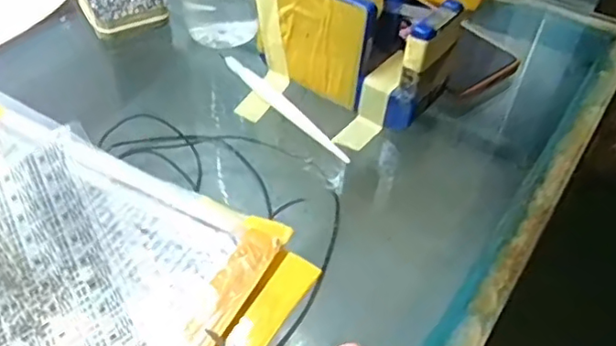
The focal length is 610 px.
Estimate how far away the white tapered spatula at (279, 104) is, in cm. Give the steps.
Endpoints: (224, 58), (349, 158)
Physical size ≈ 11.2 cm
Size in the image = √((349 - 224)² + (158 - 58)²) = 160 px
Distance = focal length · physical size / size in the image = 610 · 11.2 / 160 = 42.7 cm
